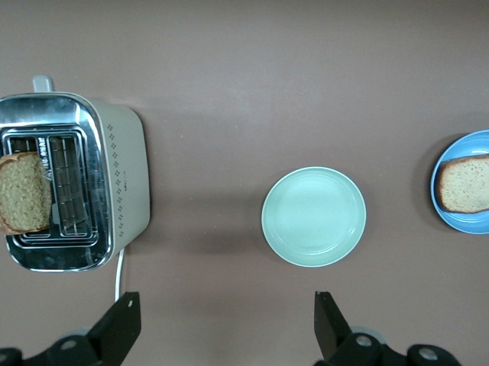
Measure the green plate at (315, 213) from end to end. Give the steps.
Actual size ≈ 19.8 cm
Endpoints: (262, 216), (365, 216)
Size in pixels = 365 − 262 = 103 px
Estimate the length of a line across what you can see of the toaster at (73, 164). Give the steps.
Actual size ≈ 24.3 cm
Endpoints: (69, 93), (81, 270)
Size in pixels = √((81 − 69)² + (270 − 93)²) = 177 px
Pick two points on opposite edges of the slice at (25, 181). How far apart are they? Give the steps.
Actual size ≈ 10.6 cm
Endpoints: (25, 152), (25, 232)
Size in pixels = 232 − 152 = 80 px
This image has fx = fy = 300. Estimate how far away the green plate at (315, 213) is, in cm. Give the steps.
Distance = focal length × actual size / size in pixels = 300 × 19.8 / 103 = 57.7 cm
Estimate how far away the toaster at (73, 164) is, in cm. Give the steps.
Distance = focal length × actual size / size in pixels = 300 × 24.3 / 177 = 41.2 cm
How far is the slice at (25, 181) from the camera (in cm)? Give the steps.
Distance = focal length × actual size / size in pixels = 300 × 10.6 / 80 = 39.8 cm
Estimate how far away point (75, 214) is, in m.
0.419
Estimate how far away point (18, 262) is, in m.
0.418
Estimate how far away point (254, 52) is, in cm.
54.1
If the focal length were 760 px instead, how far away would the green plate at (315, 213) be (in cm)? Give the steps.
Distance = focal length × actual size / size in pixels = 760 × 19.8 / 103 = 146.1 cm
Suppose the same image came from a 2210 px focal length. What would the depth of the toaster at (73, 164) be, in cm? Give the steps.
Distance = focal length × actual size / size in pixels = 2210 × 24.3 / 177 = 303.4 cm
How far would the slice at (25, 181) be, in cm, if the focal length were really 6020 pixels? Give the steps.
Distance = focal length × actual size / size in pixels = 6020 × 10.6 / 80 = 797.6 cm
